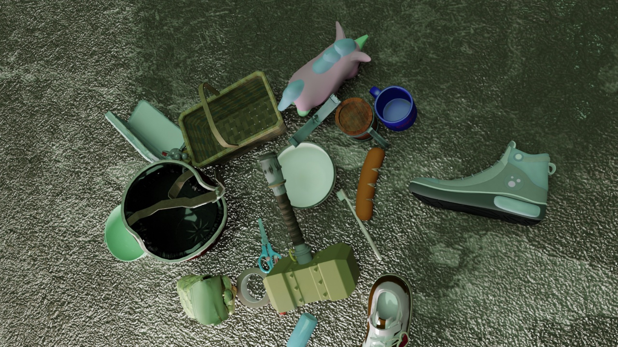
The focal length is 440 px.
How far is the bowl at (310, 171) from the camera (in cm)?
101.1
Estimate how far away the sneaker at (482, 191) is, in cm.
88.6
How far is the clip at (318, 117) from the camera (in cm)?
95.3
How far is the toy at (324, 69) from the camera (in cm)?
97.5
